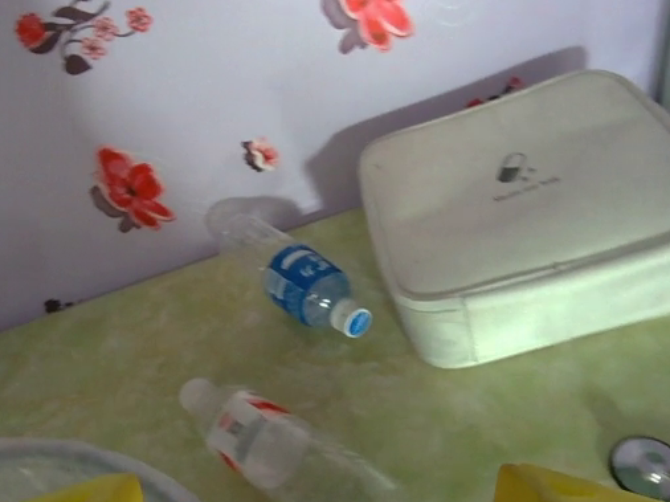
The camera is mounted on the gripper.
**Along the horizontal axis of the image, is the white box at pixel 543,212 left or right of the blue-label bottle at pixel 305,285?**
Right

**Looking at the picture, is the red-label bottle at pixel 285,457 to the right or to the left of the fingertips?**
Left

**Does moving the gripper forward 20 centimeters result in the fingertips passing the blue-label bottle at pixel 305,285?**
No

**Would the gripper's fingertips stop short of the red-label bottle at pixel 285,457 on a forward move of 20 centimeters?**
Yes

